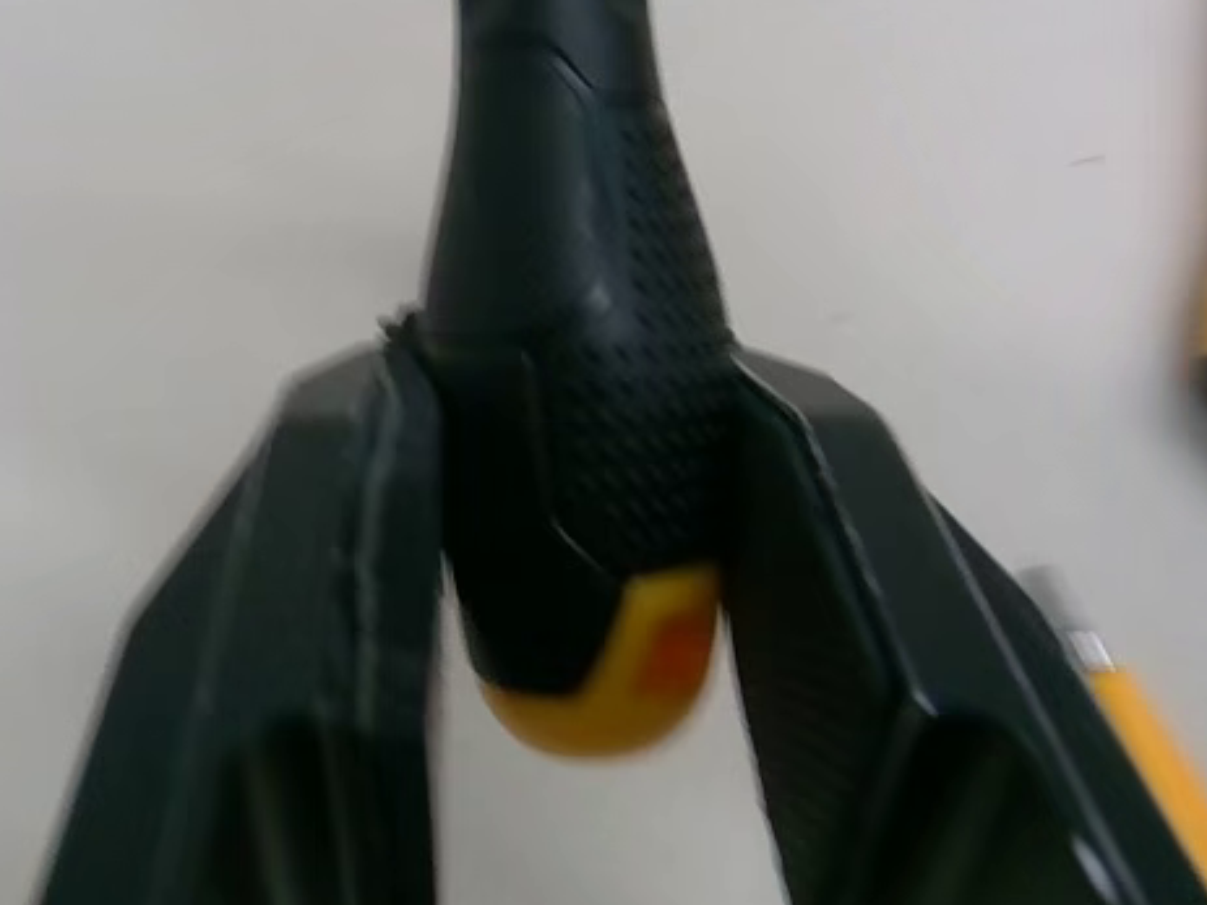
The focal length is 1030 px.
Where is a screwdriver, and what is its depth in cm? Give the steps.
Pixel: (561, 212)
Endpoints: (430, 251), (699, 217)
Apparent size = √((699 − 430)² + (251 − 217)²) = 271 px
Physical size ≈ 2.2 cm
Distance from the camera = focal length × physical size ÷ apparent size = 1030 × 2.2 ÷ 271 = 8.4 cm
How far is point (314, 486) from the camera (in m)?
0.07
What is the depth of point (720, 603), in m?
0.08
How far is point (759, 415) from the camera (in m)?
0.07
